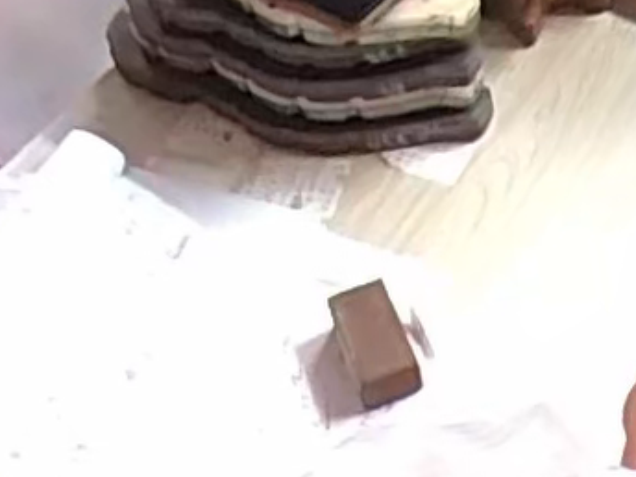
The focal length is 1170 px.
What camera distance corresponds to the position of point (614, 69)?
814 millimetres

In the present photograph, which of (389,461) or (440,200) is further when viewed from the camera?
(440,200)

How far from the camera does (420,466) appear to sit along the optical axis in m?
0.69

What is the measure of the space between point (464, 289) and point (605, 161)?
0.450ft

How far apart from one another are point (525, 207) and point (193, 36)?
26.0cm

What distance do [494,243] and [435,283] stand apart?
5.1 cm

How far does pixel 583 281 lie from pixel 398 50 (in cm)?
18.9

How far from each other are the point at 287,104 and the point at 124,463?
0.837 ft

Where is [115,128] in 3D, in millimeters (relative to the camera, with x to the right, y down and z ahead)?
(-145, -82, 901)

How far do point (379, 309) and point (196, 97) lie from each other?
24.3 centimetres

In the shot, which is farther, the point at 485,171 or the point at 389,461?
the point at 485,171

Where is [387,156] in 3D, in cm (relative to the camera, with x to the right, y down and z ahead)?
(4.9, -5.7, 81.2)

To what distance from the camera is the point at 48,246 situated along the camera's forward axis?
0.80 m

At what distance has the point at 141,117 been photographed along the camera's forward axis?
2.927 feet

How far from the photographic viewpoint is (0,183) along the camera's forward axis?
855 millimetres

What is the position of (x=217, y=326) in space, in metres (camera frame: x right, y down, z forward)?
(-0.060, 0.055, 0.762)

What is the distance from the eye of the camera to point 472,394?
70.2 centimetres

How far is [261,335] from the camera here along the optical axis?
750 millimetres

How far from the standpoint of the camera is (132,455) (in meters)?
0.72

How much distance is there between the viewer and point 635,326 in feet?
2.35
